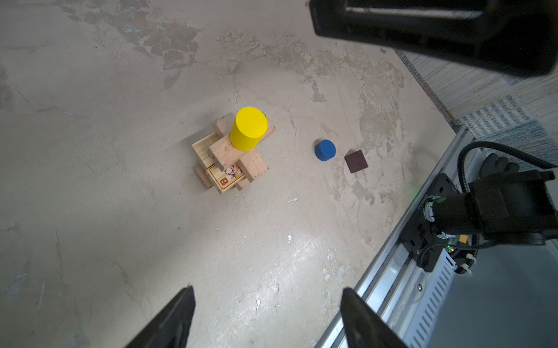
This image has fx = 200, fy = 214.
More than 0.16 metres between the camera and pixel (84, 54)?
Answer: yes
